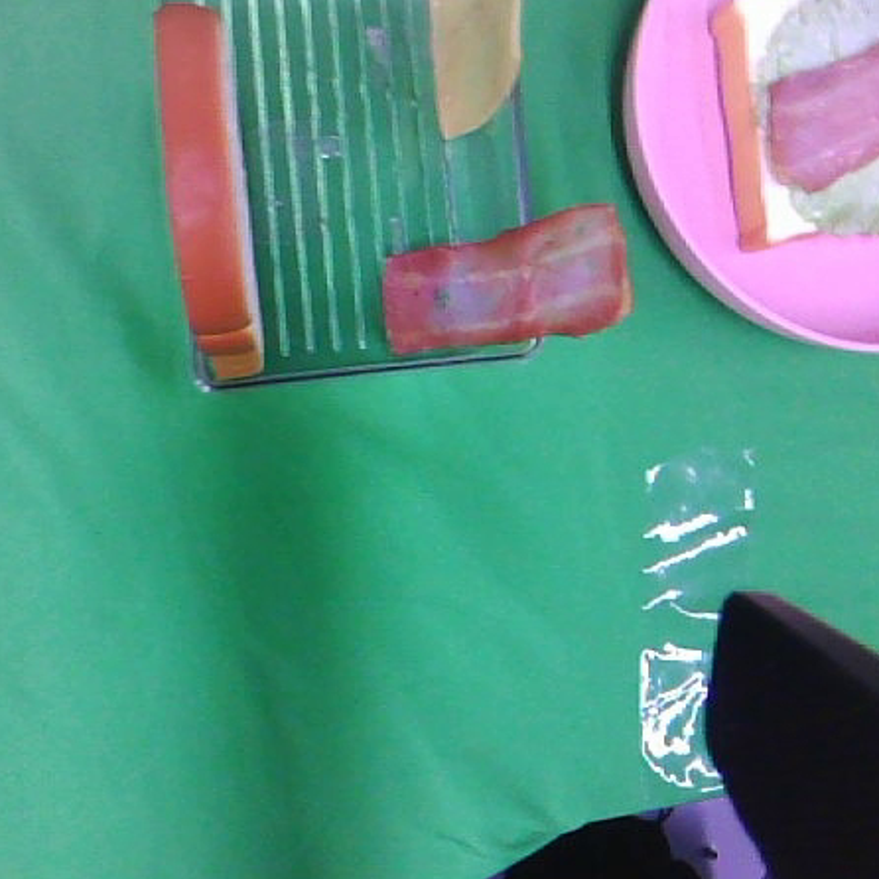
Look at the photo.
fingers to the plate at (850,292) forward along the gripper's axis ... 31.3 centimeters
hand lateral shift for the bacon at (552,276) ... right 8.7 centimeters
the plate at (850,292) side relative to gripper (left/right) ... right
